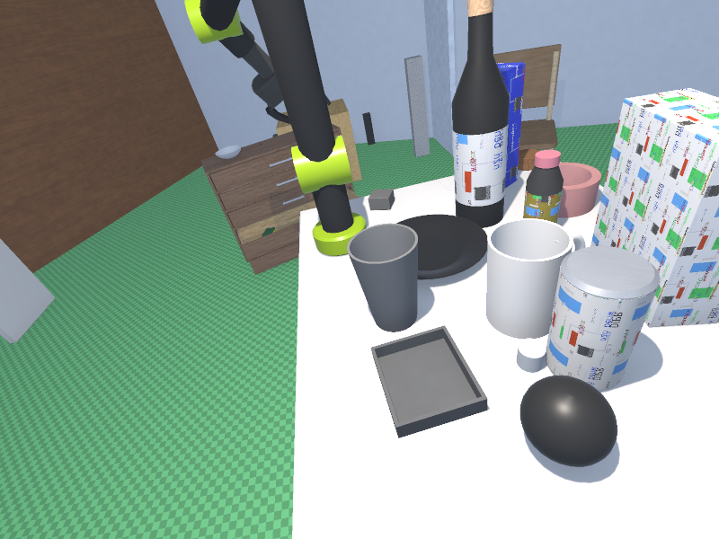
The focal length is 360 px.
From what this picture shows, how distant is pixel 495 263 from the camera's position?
1.183ft

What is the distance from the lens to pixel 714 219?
296mm

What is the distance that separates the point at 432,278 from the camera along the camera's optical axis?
18.68 inches

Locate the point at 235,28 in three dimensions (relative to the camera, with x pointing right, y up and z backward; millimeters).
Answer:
(-221, 432, -644)

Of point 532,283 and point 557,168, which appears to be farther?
point 557,168

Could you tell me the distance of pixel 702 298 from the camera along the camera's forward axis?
1.134ft

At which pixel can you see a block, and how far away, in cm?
(381,199), 67.7 cm

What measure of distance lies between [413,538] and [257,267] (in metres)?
2.082

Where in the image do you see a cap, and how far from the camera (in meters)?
(530, 355), 0.349 meters

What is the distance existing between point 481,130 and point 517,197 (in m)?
0.194

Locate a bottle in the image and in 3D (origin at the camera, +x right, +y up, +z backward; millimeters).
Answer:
(544, 187), at (244, 109, -475)

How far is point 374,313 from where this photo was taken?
431mm

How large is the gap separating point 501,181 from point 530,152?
23.1cm

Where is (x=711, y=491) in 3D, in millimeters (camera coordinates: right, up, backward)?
(252, -160, -258)

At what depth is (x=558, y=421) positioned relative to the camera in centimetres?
26.0

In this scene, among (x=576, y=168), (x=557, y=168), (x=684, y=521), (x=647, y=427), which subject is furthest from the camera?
(x=576, y=168)

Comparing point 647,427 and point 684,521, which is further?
point 647,427

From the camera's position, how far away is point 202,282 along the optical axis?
2.325 metres

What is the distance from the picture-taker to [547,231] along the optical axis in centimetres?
38.0

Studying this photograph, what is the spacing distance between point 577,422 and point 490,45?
43.5 centimetres
